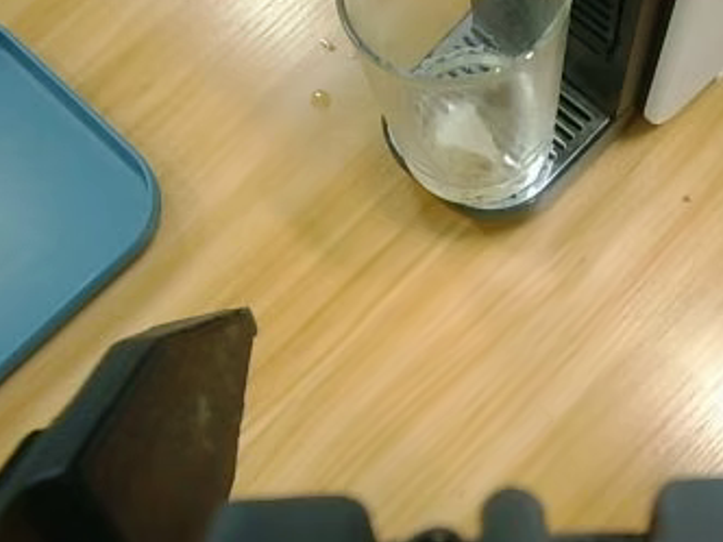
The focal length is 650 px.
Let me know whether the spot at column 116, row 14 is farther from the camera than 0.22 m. Yes.
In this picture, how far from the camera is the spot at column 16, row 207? ~0.347 m.
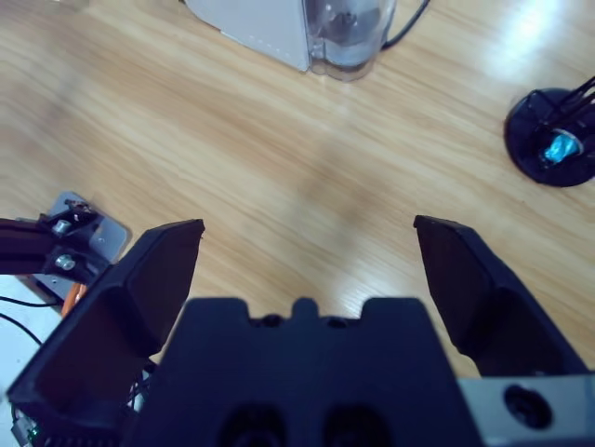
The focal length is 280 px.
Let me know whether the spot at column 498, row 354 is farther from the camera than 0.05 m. Yes.
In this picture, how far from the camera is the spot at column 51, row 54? ~0.372 m.
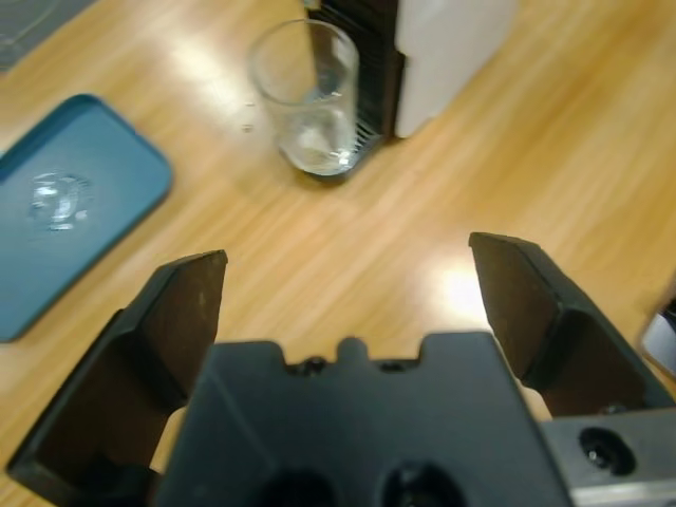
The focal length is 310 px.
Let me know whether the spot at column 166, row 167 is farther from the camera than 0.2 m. Yes.
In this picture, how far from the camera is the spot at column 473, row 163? ~0.311 m.
